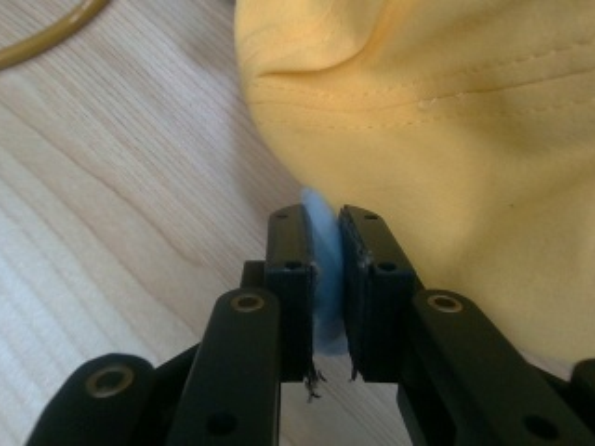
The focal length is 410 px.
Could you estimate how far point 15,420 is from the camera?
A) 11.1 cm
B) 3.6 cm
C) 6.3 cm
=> A
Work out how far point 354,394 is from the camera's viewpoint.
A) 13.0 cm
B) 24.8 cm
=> A
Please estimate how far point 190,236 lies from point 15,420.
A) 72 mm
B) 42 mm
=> A
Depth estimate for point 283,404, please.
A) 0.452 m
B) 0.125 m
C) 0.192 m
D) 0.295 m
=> B
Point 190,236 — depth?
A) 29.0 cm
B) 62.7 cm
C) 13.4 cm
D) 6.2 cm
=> C
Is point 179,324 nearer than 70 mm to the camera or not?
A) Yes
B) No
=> B
